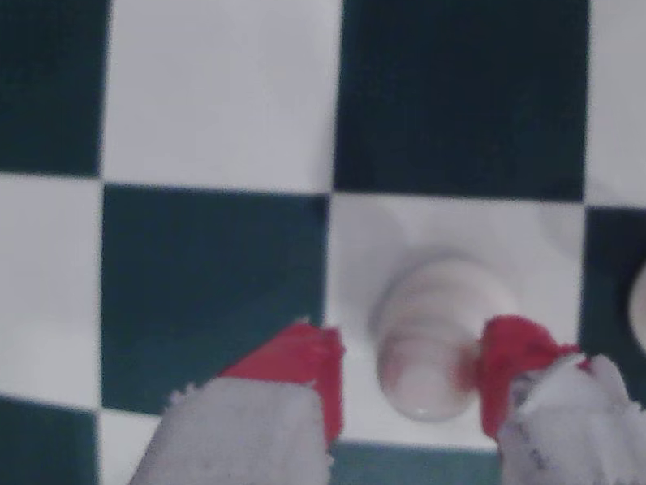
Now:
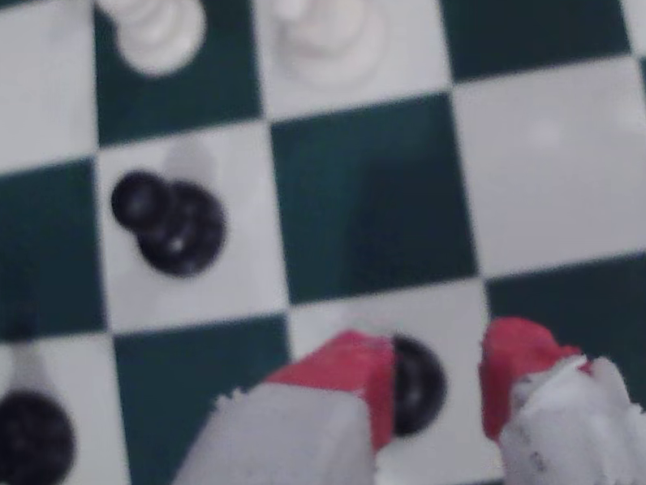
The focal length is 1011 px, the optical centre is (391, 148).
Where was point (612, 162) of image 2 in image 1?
out of view
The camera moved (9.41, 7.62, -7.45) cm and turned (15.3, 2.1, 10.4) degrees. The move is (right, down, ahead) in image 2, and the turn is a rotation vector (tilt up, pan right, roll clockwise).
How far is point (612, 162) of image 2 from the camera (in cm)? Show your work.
Same point in image 1: out of view, so can't triangulate
Estimated depth ≈ 18.7 cm
